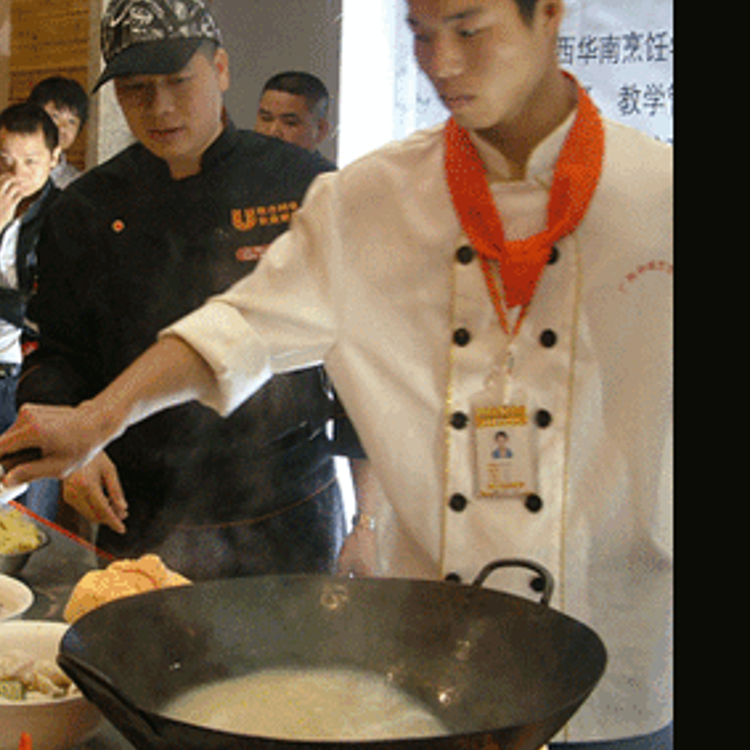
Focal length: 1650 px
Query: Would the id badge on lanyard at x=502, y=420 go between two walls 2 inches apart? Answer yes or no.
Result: No
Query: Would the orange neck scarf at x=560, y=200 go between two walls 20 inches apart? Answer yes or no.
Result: Yes
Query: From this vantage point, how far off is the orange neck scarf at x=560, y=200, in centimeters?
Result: Around 200.7 centimeters
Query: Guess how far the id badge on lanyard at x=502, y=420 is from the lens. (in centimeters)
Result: Around 207.6 centimeters
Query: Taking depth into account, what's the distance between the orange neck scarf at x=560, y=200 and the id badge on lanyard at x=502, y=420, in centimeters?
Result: Around 28.4 centimeters
